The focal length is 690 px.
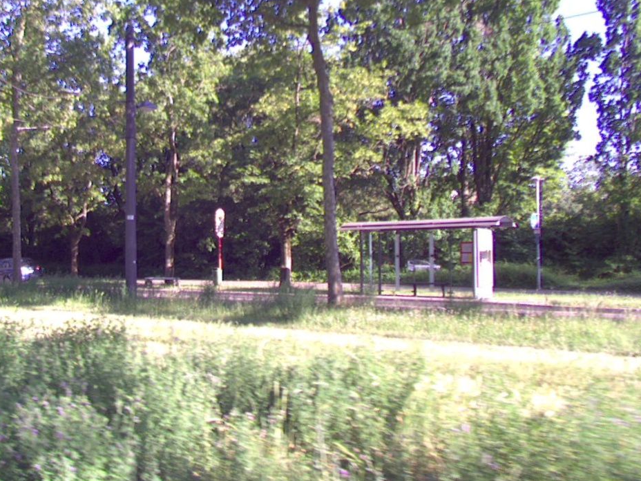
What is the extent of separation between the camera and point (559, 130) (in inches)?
1358

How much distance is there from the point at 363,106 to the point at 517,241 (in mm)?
10799

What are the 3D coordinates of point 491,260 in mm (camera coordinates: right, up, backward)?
(5612, -651, -24565)

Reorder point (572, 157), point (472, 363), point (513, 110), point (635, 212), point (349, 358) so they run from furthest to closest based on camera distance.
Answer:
point (572, 157)
point (513, 110)
point (635, 212)
point (349, 358)
point (472, 363)

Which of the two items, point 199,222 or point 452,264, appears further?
point 199,222

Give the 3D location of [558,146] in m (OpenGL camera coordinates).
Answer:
(10.80, 4.20, -34.37)

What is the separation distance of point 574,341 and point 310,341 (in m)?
4.04

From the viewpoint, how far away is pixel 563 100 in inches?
1353

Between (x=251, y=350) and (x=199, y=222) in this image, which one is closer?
(x=251, y=350)

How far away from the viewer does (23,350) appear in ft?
29.6

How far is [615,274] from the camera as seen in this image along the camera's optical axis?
3401cm

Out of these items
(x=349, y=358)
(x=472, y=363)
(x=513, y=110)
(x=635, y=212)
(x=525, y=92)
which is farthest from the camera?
(x=513, y=110)

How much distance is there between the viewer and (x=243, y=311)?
1511 centimetres

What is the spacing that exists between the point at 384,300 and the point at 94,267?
1568 inches

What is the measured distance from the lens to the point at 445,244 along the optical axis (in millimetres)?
32946

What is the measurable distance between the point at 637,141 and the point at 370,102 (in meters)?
11.9

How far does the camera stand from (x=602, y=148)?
110 ft

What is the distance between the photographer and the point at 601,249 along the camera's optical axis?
118 feet

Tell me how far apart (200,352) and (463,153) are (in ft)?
114

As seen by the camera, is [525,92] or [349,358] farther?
[525,92]

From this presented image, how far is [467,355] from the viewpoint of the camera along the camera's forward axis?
9009 mm

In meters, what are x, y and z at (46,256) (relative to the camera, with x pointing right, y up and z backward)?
(-20.81, -1.21, -49.92)

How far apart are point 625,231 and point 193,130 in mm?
20763
